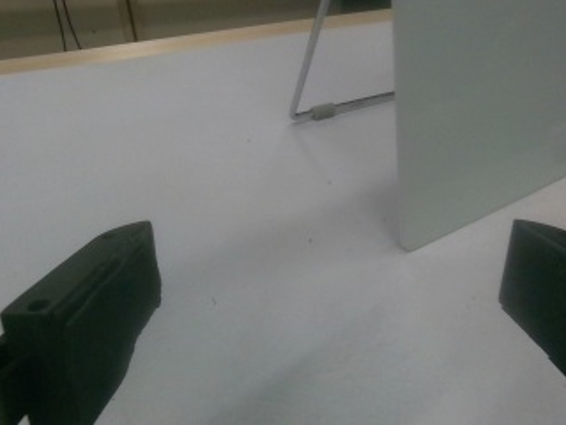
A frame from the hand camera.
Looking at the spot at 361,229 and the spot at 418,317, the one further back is the spot at 361,229.
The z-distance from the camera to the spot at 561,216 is 0.227m.
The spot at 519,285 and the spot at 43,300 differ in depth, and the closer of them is the spot at 43,300.
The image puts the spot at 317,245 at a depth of 0.206m.
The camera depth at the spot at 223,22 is 1.548m.
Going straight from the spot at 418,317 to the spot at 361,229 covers 0.060m.
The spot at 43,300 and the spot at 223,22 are 1.690m apart.
